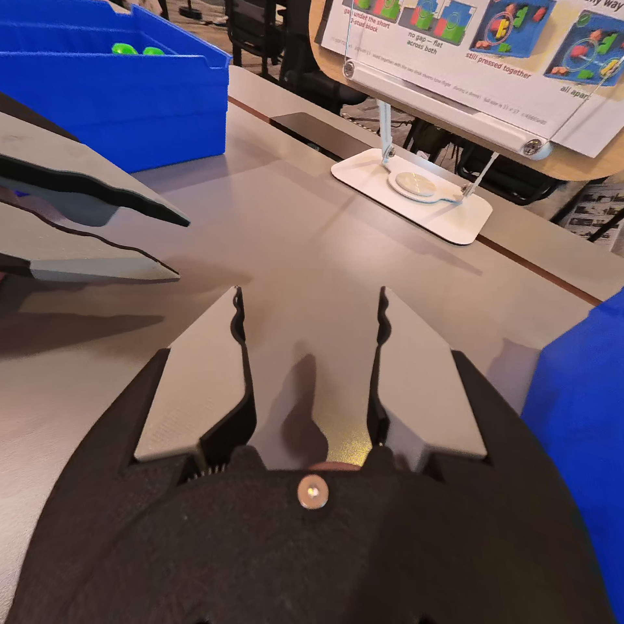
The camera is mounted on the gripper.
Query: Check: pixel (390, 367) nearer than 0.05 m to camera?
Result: no
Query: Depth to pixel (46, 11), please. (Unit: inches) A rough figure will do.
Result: Around 12 in.
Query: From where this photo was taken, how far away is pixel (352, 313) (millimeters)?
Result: The depth is 235 mm.
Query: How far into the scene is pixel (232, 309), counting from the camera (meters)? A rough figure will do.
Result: About 0.11 m.
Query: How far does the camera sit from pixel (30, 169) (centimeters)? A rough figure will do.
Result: 13 cm, roughly.
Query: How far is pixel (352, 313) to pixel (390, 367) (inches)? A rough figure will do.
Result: About 6 in.
